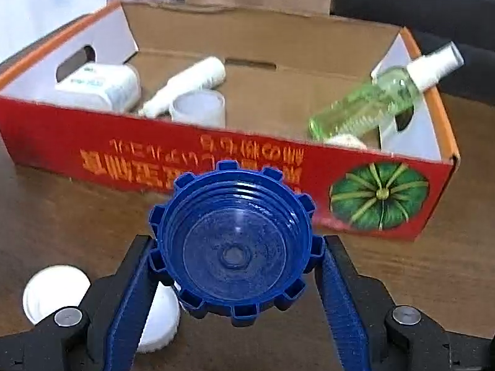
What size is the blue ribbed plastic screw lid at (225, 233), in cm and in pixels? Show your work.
Physical size ≈ 5.0 cm
Edge pixels: (174, 189), (297, 296)
Size in pixels = √((297 − 174)² + (296 − 189)²) = 163 px
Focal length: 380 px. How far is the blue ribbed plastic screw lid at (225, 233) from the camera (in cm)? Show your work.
Depth = focal length × physical size ÷ size in pixels = 380 × 5.0 ÷ 163 = 11.7 cm
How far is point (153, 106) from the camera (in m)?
0.317
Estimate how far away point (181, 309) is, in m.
0.190
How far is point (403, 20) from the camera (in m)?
0.369
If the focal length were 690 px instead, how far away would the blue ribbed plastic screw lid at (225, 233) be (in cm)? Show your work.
Depth = focal length × physical size ÷ size in pixels = 690 × 5.0 ÷ 163 = 21.2 cm
